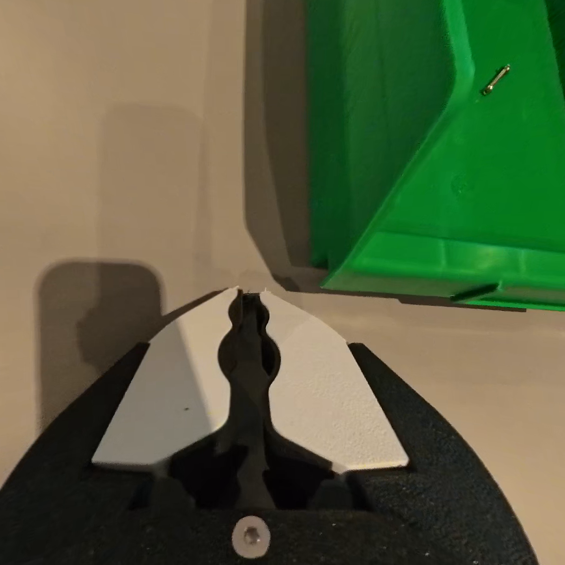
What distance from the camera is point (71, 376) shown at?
4.58 inches

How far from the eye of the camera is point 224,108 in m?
0.17

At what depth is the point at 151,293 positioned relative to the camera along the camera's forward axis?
13.6 centimetres

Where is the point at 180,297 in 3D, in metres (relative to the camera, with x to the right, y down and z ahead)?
(-0.047, 0.008, 0.140)

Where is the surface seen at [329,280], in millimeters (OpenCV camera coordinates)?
(16, 0, 120)

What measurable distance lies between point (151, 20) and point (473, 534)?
24.0cm

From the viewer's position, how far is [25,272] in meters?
0.12

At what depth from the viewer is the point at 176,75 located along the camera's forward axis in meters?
0.17

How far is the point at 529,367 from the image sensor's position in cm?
18.6

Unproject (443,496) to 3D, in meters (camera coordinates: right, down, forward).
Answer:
(0.029, 0.039, 0.056)

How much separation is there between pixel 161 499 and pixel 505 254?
0.438 ft

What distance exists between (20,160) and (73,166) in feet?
0.07

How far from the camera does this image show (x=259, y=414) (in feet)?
0.44

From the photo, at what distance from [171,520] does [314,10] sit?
0.23 m

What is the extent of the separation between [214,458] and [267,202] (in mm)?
129

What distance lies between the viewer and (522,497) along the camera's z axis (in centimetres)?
16.1

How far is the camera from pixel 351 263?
0.11 m
